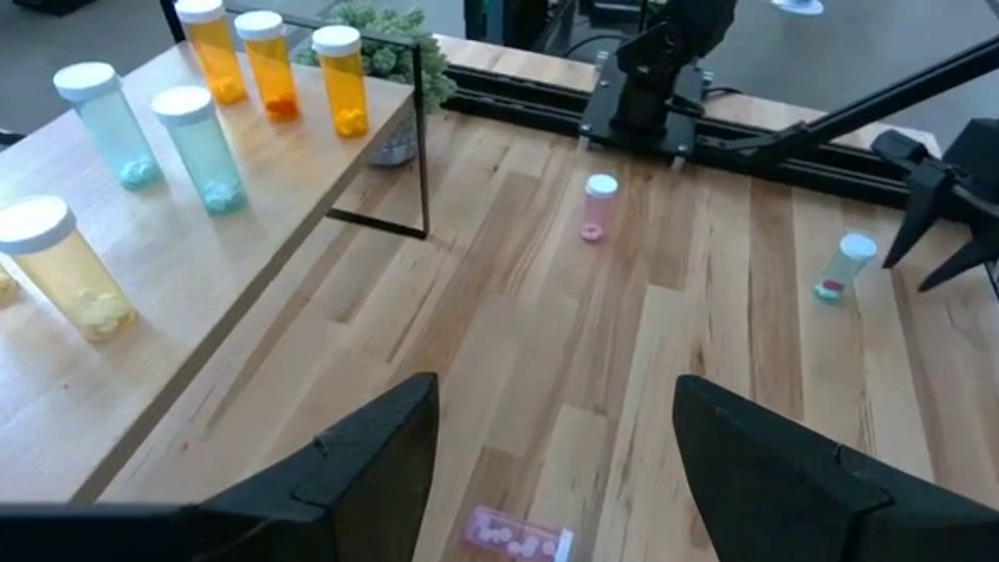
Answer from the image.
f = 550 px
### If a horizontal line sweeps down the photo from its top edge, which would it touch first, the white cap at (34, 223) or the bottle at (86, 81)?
The bottle.

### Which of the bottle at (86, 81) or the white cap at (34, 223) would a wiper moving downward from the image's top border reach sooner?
The bottle.

